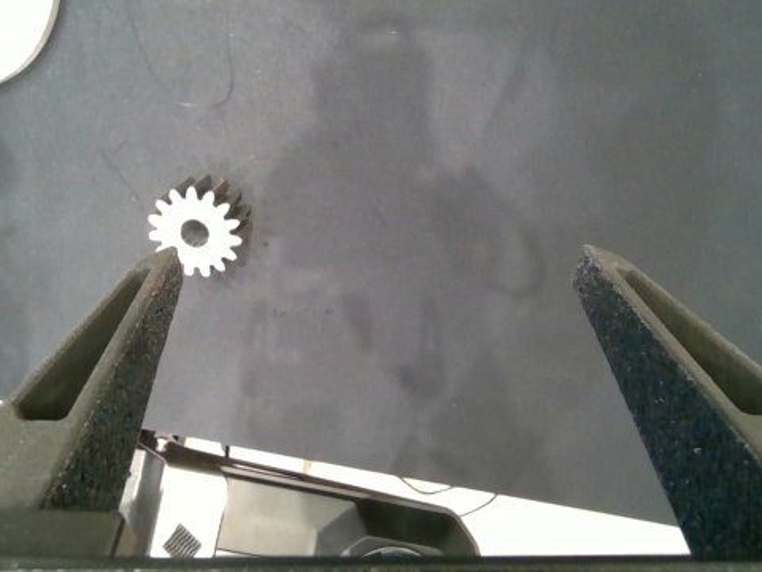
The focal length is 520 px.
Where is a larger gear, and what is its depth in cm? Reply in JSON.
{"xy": [199, 220], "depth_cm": 27.4}
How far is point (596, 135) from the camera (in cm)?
27.4
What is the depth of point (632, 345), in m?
0.101
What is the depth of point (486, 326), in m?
0.324
